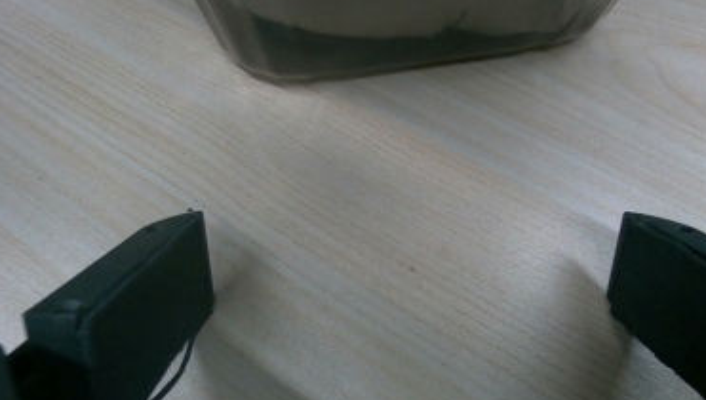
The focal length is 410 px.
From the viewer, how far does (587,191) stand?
108 millimetres

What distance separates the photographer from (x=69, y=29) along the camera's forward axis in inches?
5.62

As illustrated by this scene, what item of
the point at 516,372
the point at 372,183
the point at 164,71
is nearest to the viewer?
the point at 516,372

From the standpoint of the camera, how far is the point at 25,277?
10.3 centimetres

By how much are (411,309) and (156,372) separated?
54 mm

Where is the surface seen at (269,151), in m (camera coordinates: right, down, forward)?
(-0.023, -0.014, 0.117)

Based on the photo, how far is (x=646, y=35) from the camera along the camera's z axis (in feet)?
0.435

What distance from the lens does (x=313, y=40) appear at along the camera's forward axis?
0.360 ft

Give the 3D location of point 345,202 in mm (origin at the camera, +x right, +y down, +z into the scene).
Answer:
(-2, 1, 109)

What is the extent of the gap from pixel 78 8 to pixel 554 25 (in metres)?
0.159

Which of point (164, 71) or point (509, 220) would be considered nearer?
point (509, 220)

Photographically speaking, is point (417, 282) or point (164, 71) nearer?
point (417, 282)

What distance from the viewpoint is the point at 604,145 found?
11.4cm

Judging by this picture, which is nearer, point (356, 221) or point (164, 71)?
point (356, 221)

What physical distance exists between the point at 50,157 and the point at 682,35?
0.200m

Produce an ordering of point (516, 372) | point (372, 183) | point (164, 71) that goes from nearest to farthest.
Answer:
point (516, 372)
point (372, 183)
point (164, 71)

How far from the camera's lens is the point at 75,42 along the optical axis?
14.0 cm

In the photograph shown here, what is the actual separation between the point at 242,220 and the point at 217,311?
23 mm

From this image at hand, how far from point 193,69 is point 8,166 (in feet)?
0.187

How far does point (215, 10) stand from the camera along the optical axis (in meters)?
0.104

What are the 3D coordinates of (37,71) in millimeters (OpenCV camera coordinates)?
(-100, -41, 134)

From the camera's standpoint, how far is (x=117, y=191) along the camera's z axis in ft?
0.372

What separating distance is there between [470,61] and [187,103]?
89mm
